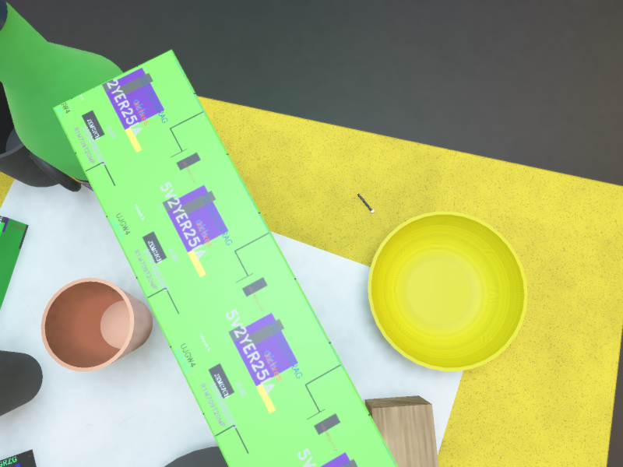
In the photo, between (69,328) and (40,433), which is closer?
(69,328)

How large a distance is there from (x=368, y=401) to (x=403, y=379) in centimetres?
4.0

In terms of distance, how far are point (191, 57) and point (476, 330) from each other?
52.21 inches

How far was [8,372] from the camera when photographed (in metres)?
0.415

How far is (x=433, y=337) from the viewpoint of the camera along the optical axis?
0.477 metres

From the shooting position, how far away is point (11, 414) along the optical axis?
18.54 inches

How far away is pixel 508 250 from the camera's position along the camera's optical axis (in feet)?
1.517

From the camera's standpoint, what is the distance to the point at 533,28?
1.559 metres

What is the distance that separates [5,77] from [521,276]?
1.342 feet

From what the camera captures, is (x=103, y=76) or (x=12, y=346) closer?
(x=103, y=76)

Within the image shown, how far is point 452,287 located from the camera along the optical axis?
48.9cm

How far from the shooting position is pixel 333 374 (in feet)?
0.645

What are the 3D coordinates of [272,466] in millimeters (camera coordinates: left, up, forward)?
(14, -86, 191)

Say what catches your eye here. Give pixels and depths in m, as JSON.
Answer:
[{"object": "box", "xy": [216, 276], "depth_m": 0.203}]

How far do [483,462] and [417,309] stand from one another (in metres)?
0.147

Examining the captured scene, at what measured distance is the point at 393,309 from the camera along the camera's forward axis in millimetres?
479

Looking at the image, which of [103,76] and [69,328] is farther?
[69,328]

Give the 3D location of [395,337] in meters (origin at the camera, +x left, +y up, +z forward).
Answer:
(-0.075, -0.092, 0.460)
